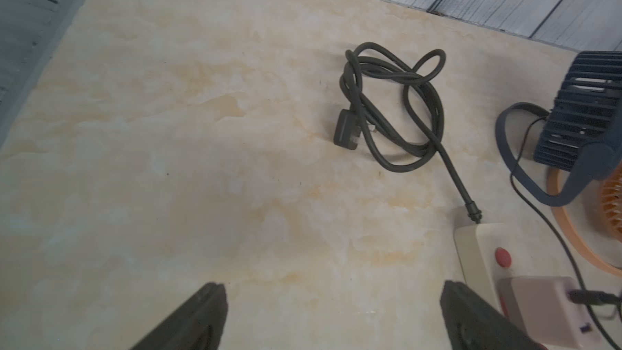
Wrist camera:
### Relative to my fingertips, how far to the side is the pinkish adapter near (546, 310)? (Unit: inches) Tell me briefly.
Something like 6.5 inches to the right.

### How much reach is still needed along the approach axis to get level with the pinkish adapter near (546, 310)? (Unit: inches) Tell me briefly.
The pinkish adapter near (546, 310): 1.7 inches.

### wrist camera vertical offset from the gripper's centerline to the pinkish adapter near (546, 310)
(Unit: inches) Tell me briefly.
Moving 3.4 inches down aligns it.

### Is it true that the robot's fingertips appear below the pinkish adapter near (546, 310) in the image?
No.

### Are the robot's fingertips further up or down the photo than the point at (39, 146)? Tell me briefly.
The robot's fingertips are further down in the photo.

